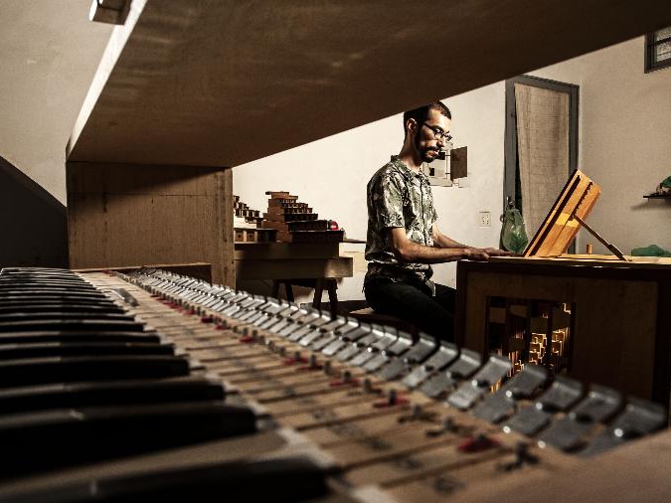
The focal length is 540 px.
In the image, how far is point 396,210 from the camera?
3.01 metres

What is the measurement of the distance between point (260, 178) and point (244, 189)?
0.22 metres

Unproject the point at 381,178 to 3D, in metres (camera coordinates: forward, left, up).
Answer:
(3.08, -0.26, 0.42)

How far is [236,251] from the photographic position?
12.6ft

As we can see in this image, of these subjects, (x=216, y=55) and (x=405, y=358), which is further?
(x=216, y=55)

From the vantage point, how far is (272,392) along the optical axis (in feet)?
2.06

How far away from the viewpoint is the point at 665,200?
6.68 metres

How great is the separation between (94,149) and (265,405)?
2.10 meters

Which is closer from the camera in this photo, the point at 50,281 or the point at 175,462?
the point at 175,462

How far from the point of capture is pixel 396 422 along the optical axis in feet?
1.72

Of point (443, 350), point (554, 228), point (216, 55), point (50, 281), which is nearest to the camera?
point (443, 350)

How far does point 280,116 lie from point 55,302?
857 millimetres

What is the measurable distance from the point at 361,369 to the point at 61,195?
12.2ft

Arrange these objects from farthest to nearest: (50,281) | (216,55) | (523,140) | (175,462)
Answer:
(523,140), (50,281), (216,55), (175,462)

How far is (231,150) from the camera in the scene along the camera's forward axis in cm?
240

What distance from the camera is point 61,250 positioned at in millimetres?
5046

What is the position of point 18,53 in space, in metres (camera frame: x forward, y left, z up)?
(3.97, 2.28, 1.43)

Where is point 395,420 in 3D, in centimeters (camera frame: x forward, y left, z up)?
(53, -6, -17)

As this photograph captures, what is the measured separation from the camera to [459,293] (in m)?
2.53

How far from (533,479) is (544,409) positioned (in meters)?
0.16

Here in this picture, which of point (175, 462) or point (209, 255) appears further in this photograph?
point (209, 255)

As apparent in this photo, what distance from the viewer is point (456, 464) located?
1.39 feet

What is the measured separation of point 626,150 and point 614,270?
6074mm
